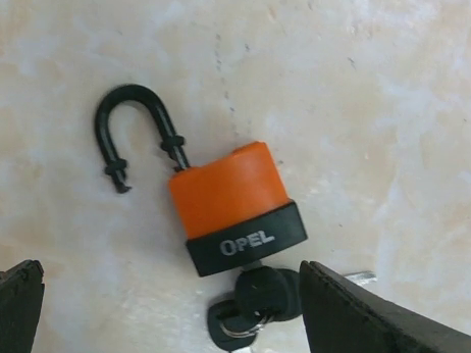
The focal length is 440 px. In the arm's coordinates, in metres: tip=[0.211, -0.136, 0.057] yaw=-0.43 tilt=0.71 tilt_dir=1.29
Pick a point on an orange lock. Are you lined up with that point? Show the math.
Orange lock: pixel (237, 208)
Where the gripper would land if lowered straight down: (184, 242)
Gap right in the image ~ 0.022 m
Gap up in the image ~ 0.019 m
Image right, in the arm's axes = (cos(yaw), sin(yaw)) = (cos(-0.43), sin(-0.43)) = (0.909, -0.417)
Image up, in the arm's axes = (-sin(yaw), cos(yaw)) = (0.417, 0.909)
Move = gap right * image right + gap up * image up = 0.022 * (0.909, -0.417) + 0.019 * (0.417, 0.909) = (0.028, 0.008) m
Target = tip + move = (0.211, -0.136) + (0.028, 0.008) = (0.239, -0.128) m
Distance to move = sqrt(0.028**2 + 0.008**2) = 0.029 m
Lined up (within 0.02 m)? 0.029 >= 0.02, so no
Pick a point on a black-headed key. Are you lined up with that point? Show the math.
Black-headed key: pixel (227, 322)
Where the gripper would land if lowered straight down: (184, 242)
Gap right in the image ~ 0.019 m
Gap up in the image ~ -0.033 m
Image right, in the arm's axes = (cos(yaw), sin(yaw)) = (cos(-0.43), sin(-0.43)) = (0.909, -0.417)
Image up, in the arm's axes = (-sin(yaw), cos(yaw)) = (0.417, 0.909)
Move = gap right * image right + gap up * image up = 0.019 * (0.909, -0.417) + (-0.033) * (0.417, 0.909) = (0.004, -0.038) m
Target = tip + move = (0.211, -0.136) + (0.004, -0.038) = (0.215, -0.174) m
Distance to move = sqrt(0.004**2 + (-0.038)**2) = 0.038 m
Lined up (within 0.02 m)? 0.038 >= 0.02, so no
